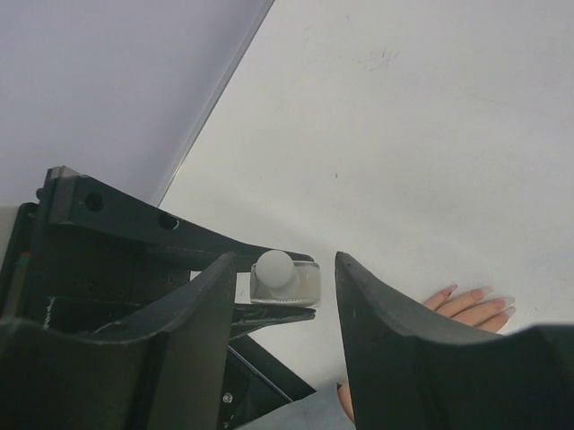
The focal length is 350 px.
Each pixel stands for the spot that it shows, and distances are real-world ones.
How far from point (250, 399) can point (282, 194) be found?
300 millimetres

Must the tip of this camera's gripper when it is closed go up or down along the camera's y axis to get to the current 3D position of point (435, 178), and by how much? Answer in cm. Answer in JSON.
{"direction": "up", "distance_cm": 7.1}

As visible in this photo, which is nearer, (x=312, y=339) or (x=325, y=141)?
(x=312, y=339)

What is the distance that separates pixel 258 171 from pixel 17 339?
559 millimetres

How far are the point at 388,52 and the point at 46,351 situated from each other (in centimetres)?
59.4

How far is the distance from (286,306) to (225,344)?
0.06 metres

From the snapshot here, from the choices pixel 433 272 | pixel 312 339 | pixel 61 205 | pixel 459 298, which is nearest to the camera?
pixel 61 205

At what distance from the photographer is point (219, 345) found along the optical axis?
0.359ft

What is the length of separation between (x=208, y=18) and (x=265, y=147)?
0.962 feet

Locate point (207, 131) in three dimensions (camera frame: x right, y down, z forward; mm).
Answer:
(-152, -167, 659)

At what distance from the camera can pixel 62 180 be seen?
5.34 inches

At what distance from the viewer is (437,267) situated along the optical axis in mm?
433

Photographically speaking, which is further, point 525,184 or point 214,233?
point 525,184

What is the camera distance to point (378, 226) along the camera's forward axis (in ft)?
1.56

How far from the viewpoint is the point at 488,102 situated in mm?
454

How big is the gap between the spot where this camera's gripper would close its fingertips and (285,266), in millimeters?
15

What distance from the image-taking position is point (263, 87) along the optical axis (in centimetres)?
62.5

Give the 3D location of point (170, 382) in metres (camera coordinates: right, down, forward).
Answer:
(-0.022, 0.030, 0.064)

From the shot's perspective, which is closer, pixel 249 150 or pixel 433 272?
pixel 433 272

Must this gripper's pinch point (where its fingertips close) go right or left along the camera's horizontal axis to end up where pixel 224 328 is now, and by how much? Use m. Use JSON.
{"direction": "left", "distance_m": 0.020}

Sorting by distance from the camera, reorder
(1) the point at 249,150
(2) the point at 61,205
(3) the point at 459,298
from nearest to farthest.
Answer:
(2) the point at 61,205 → (3) the point at 459,298 → (1) the point at 249,150

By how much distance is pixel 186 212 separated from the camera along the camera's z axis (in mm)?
632

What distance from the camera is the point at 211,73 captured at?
0.72 meters

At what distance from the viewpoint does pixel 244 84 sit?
0.65m

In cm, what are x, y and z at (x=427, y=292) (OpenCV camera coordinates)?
(17.2, 9.0, 43.1)

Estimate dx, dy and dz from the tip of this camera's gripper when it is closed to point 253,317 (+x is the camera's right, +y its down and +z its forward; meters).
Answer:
(-0.015, 0.029, 0.017)
